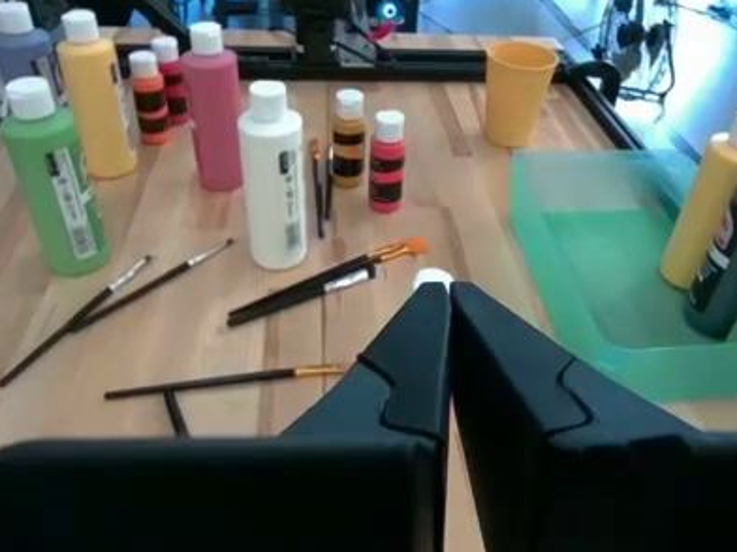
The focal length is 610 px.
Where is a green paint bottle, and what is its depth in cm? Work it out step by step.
Position in the image: (42, 141)
Endpoints: (20, 185), (83, 167)
Span in the image = √((83 - 20)² + (185 - 167)²) = 66 px
Real span ≈ 4.7 cm
Distance from the camera = focal length × real span / span in the image = 610 × 4.7 / 66 = 43.4 cm
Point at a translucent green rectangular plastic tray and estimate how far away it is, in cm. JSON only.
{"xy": [598, 201], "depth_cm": 62.0}
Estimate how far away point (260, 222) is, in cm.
49.7
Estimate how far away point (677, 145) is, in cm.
243.9
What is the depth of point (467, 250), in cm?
56.6
